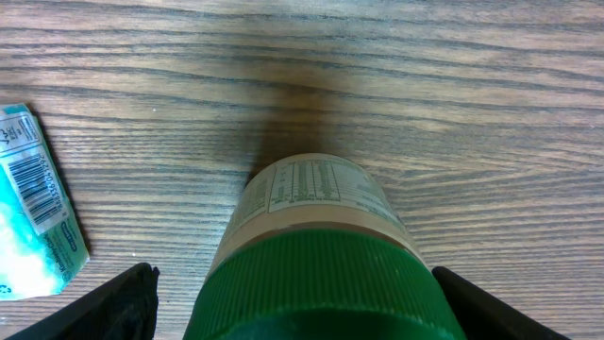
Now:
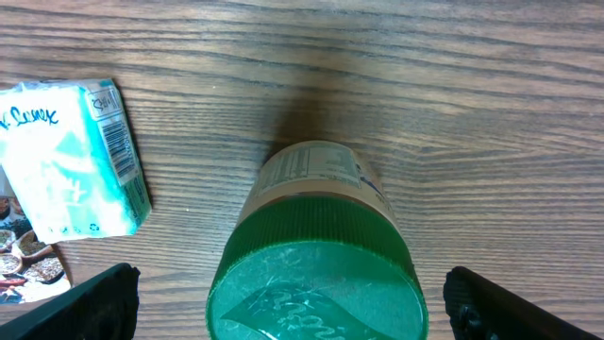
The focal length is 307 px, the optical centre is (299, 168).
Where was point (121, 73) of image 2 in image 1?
[38, 96]
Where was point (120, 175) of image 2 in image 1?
[38, 221]
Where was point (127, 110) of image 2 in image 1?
[50, 140]
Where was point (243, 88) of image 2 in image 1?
[188, 110]
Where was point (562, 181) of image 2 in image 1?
[564, 202]
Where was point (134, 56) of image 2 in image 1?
[53, 75]
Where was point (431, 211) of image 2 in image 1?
[419, 242]
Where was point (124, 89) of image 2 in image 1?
[43, 115]
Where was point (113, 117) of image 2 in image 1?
[27, 151]
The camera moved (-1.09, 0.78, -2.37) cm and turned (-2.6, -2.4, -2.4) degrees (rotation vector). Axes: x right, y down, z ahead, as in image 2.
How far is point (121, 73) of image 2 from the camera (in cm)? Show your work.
Match in image 1: (38, 96)
Lens distortion: small
Corrected for the turn = (38, 96) rotated by (2.6, 2.4, 2.4) degrees = (60, 73)
Shift in x = 60 - 121 = -61 px
Pixels from centre = 60 - 299 = -239 px
Depth = (focal length * move right - pixels from centre * move ahead) / shift = (307 * (-1.09) - (-239) * (-2.37)) / (-61) = (-334.63 - 566.43) / (-61) = -901.06 / (-61) = 14.8 cm
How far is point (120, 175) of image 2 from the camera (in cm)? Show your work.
Match in image 1: (38, 221)
Lens distortion: small
Corrected for the turn = (38, 221) rotated by (2.6, 2.4, 2.4) degrees = (59, 195)
Shift in x = 59 - 120 = -61 px
Pixels from centre = 59 - 299 = -240 px
Depth = (focal length * move right - pixels from centre * move ahead) / shift = (307 * (-1.09) - (-240) * (-2.37)) / (-61) = (-334.63 - 568.8) / (-61) = -903.43 / (-61) = 14.8 cm
